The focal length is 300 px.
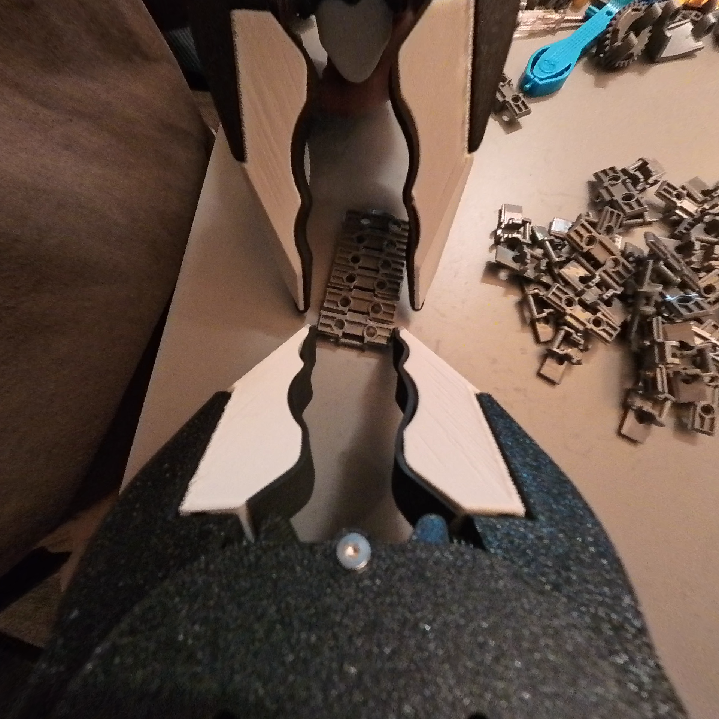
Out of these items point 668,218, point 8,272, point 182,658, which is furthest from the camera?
point 668,218

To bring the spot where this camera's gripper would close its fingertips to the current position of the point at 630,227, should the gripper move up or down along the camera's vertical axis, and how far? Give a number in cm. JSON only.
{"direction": "up", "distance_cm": 6.1}

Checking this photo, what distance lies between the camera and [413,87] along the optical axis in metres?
0.101

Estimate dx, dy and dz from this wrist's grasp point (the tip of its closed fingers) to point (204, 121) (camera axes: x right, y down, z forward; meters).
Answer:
(-0.101, -0.140, 0.043)

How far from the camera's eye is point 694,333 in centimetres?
14.5

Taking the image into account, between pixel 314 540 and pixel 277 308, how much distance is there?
0.374ft

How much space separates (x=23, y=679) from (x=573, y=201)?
0.457m

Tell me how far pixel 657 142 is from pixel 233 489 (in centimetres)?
29.0

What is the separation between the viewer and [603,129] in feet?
0.613

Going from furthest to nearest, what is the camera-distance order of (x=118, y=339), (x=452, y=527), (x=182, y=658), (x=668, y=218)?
1. (x=668, y=218)
2. (x=118, y=339)
3. (x=452, y=527)
4. (x=182, y=658)

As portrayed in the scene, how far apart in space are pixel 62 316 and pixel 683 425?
0.282m

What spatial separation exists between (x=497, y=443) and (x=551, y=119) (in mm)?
221

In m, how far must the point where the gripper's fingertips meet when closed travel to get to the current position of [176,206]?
0.122

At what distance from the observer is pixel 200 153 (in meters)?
0.182

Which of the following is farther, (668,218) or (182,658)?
(668,218)

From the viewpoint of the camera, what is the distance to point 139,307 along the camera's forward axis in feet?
0.476

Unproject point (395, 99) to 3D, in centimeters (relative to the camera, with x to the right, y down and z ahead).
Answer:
(1.2, -8.9, 10.4)

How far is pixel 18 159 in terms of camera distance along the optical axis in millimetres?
109

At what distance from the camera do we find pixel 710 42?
20.1 centimetres

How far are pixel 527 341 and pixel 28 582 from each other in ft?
1.416

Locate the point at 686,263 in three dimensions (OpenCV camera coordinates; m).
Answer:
(0.166, -0.049, 0.154)

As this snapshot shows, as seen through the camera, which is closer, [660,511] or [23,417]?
[23,417]

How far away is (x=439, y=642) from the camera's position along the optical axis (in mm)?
42

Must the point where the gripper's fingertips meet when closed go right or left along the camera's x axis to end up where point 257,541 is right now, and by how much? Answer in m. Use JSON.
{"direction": "left", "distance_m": 0.022}

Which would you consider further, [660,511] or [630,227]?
[630,227]

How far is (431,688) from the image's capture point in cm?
3.8

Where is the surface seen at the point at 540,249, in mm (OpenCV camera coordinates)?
(100, -61, 167)
